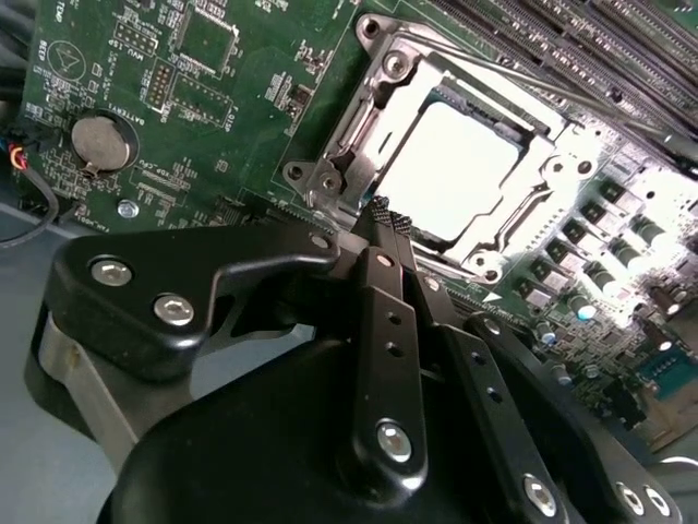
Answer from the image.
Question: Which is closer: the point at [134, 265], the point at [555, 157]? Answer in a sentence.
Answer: It looks like the point at [134, 265] is nearer.

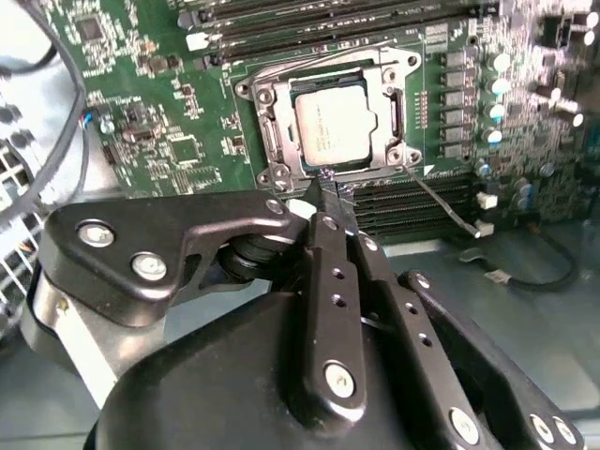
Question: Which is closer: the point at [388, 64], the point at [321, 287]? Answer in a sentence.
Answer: It looks like the point at [321, 287] is nearer.

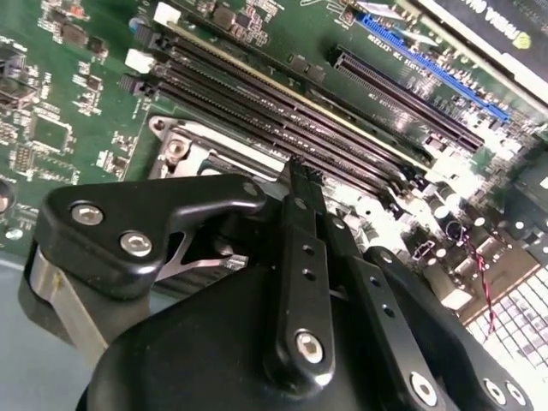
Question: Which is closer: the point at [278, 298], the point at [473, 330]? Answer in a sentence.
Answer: It looks like the point at [278, 298] is nearer.

